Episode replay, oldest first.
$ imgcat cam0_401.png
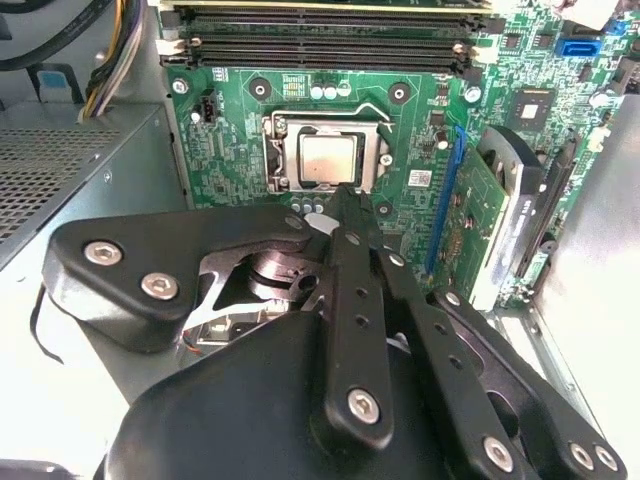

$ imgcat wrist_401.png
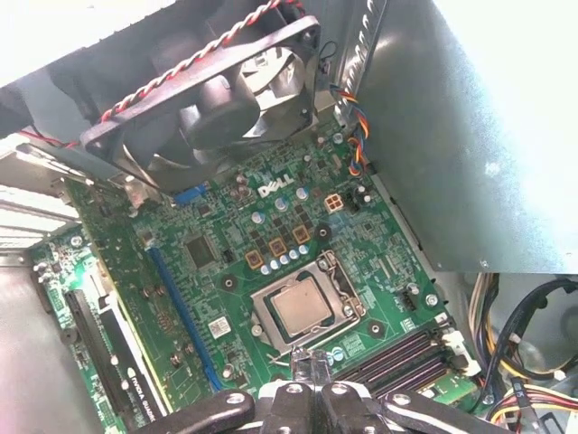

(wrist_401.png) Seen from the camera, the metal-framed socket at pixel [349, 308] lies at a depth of 0.25 meters.
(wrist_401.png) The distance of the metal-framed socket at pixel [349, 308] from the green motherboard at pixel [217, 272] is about 0.10 meters.
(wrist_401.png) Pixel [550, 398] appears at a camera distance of 0.20 meters.
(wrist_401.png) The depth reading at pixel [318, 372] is 0.12 meters.
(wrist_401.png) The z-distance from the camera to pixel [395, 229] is 0.26 meters.
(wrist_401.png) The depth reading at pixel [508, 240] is 0.16 meters.
